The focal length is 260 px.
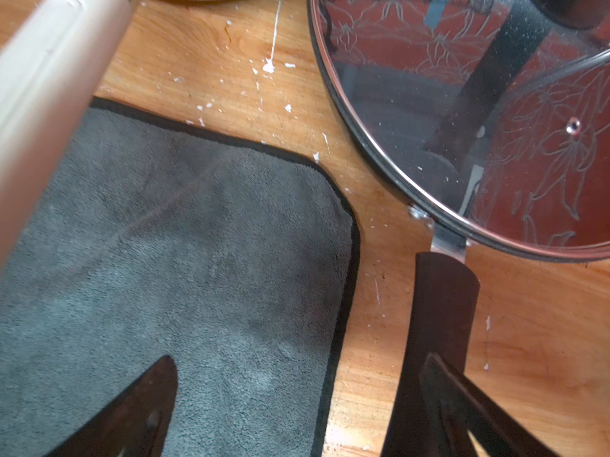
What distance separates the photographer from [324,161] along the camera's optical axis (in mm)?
237

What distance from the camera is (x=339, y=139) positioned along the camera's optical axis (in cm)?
24.3

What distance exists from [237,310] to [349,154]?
0.16 metres

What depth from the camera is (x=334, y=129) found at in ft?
0.80

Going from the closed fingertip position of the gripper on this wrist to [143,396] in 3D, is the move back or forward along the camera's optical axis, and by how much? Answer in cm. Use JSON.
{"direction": "back", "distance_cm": 2.0}

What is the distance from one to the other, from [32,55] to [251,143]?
5.48 inches

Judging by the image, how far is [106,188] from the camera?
20.5cm

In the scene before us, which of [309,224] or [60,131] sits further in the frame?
[309,224]

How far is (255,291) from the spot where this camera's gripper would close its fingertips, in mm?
117

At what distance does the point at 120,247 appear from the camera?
0.651 feet

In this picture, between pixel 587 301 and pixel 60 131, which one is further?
pixel 587 301

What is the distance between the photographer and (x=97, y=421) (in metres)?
0.07

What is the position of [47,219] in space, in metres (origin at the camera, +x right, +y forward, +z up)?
(-0.199, 0.195, 0.007)

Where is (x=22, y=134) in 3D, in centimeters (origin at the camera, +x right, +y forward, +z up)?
(-11.2, 9.9, 3.5)

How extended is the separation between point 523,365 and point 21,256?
0.41 m

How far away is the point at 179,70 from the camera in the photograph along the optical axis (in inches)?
9.15

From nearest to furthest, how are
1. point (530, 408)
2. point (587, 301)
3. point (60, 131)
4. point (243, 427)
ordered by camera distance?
point (60, 131), point (243, 427), point (530, 408), point (587, 301)

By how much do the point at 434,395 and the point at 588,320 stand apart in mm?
268

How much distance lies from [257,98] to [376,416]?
10.78 inches

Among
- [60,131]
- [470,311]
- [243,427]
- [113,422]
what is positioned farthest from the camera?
[243,427]

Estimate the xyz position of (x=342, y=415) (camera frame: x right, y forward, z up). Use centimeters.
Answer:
(2.9, 20.2, -13.5)

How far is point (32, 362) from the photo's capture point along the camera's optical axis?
0.18m

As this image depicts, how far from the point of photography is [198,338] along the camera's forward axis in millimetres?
196

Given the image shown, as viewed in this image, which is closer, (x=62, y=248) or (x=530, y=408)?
(x=62, y=248)

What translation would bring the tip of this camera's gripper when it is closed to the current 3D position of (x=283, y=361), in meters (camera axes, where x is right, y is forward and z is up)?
(-0.016, 0.105, -0.048)

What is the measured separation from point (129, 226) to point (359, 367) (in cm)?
21.2

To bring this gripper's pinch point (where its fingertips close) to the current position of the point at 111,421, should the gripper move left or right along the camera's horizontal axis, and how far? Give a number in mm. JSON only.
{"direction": "left", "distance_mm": 49}
